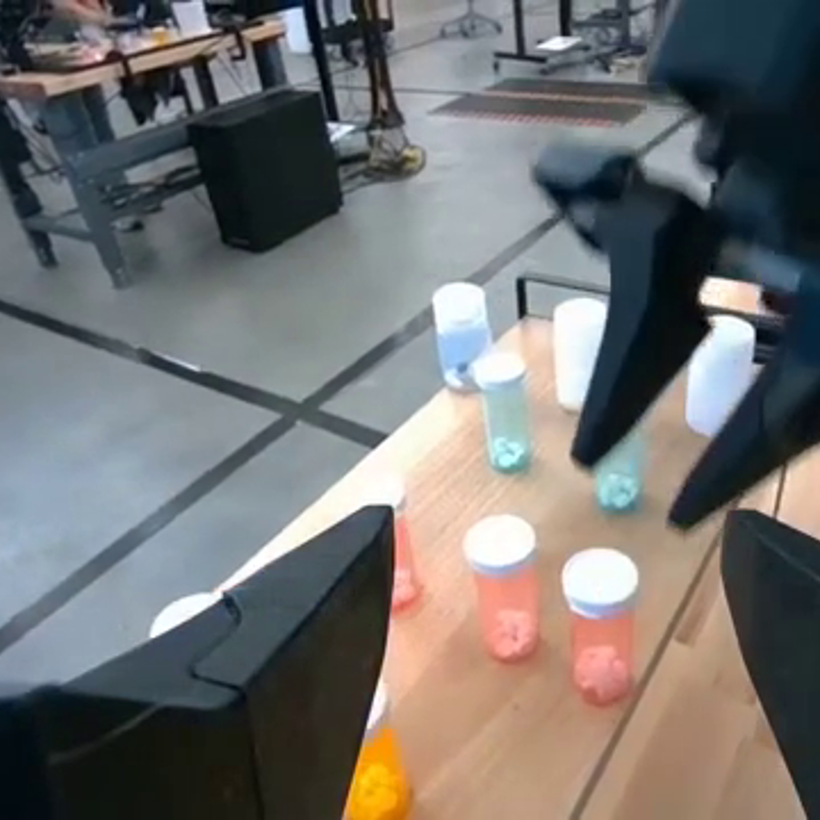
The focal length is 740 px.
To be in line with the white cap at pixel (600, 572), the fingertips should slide 1 in right.
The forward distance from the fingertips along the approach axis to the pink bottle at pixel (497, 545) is 6 in.
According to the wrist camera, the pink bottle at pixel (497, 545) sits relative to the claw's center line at 3 in down.
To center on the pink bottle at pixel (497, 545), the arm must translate left.
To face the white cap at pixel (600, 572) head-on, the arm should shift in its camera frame down.
